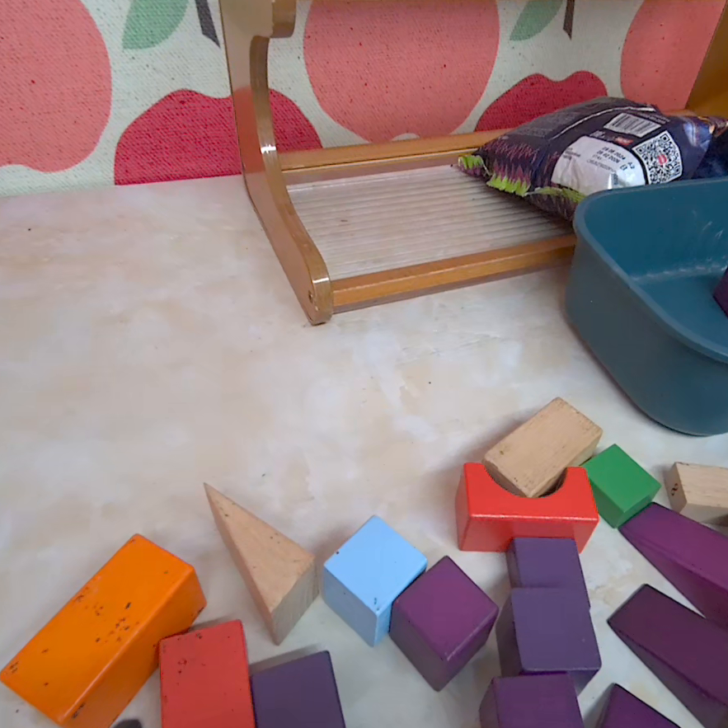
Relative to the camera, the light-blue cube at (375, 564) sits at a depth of 21 cm.
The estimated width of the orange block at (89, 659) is 4 cm.
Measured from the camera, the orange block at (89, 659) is 18 cm away.
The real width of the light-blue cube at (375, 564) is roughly 4 cm.
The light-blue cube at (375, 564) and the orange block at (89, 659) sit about 10 cm from each other.
